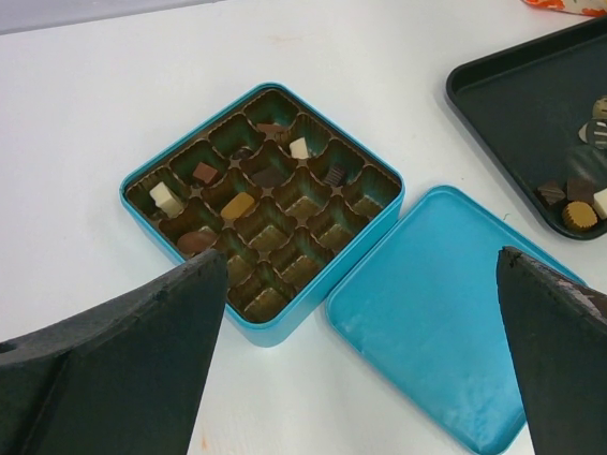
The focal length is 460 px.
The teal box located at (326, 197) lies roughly 10.9 inches from the fingertips.
